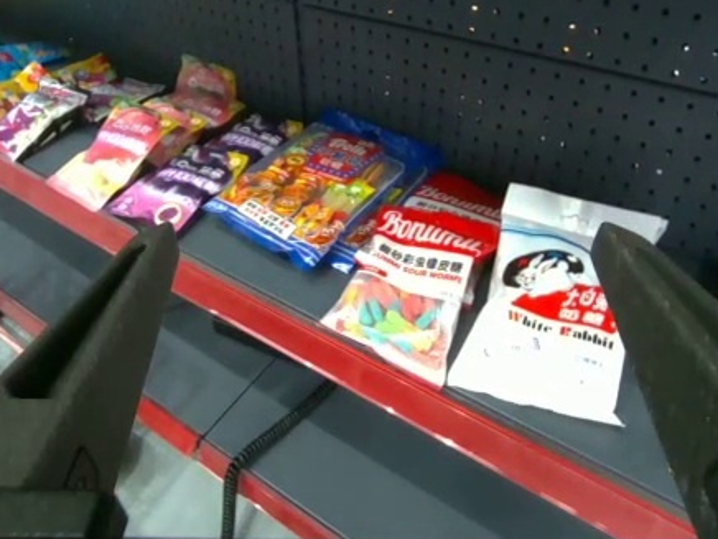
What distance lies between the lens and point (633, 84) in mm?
516

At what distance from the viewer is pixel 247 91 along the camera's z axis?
2.634 feet

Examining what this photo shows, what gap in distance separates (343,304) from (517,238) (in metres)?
0.181

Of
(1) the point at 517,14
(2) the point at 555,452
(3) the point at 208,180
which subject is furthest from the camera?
(3) the point at 208,180

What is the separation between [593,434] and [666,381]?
38.0 cm

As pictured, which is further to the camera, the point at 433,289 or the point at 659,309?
the point at 433,289

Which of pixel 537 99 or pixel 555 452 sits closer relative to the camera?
pixel 555 452

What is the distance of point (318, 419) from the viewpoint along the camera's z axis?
2.918 feet

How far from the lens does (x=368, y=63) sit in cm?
65.6

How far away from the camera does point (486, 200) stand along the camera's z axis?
636 mm

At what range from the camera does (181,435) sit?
895mm

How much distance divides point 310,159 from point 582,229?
1.029 ft

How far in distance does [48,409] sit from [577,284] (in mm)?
484

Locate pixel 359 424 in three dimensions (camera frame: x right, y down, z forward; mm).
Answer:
(3, 252, 881)

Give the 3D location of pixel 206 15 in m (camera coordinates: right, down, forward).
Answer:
(-0.215, -0.360, 0.755)

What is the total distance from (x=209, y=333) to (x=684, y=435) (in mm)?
983

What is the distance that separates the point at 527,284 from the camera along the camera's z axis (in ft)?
1.633

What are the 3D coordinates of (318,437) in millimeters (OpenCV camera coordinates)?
(-63, 270, 869)

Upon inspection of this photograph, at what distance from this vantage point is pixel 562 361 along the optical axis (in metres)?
0.461

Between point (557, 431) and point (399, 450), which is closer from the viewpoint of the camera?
point (557, 431)

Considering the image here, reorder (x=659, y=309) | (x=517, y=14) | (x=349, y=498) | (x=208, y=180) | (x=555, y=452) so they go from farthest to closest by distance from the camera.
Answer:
(x=349, y=498) > (x=208, y=180) > (x=517, y=14) > (x=555, y=452) > (x=659, y=309)

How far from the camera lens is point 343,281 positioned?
558mm

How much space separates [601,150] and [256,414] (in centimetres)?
65.0
